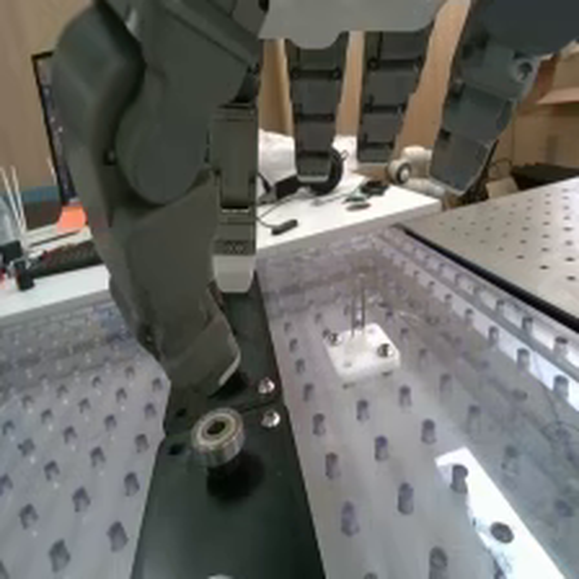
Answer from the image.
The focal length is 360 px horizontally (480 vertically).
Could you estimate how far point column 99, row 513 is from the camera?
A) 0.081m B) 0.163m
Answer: B
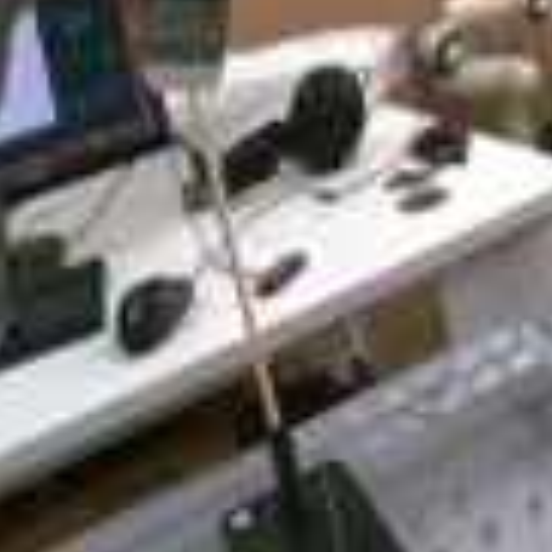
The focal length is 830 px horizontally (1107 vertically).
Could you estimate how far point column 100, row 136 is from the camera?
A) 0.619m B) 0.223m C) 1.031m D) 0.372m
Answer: C
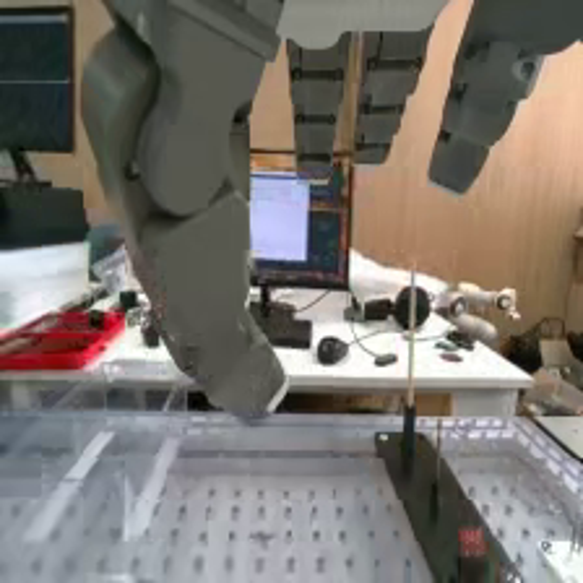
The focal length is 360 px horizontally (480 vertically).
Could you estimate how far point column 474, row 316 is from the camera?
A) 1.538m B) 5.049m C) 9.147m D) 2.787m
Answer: D
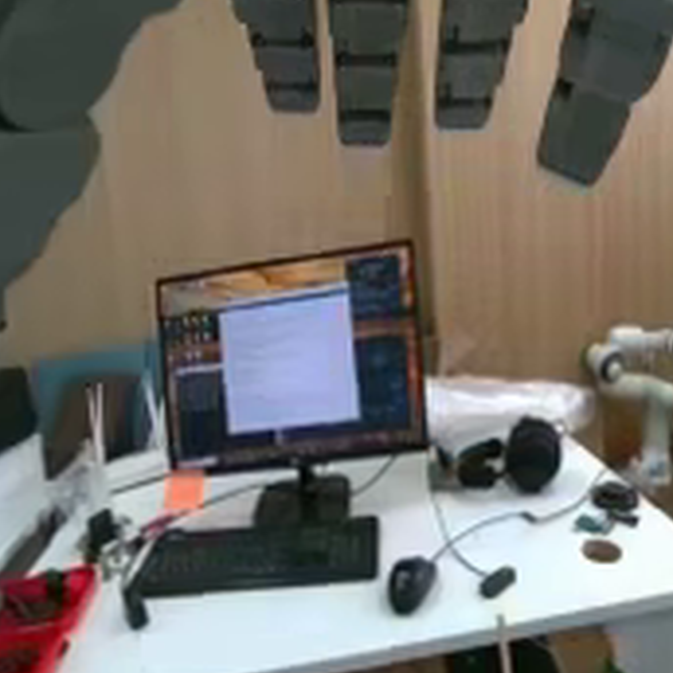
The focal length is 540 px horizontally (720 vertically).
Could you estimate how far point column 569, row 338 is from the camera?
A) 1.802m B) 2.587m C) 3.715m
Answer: B
